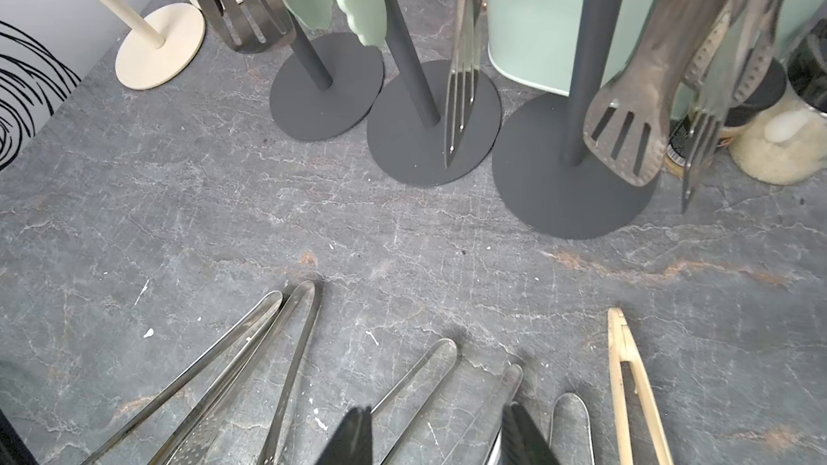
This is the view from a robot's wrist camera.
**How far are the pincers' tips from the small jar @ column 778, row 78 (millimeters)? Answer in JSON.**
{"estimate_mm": 274}

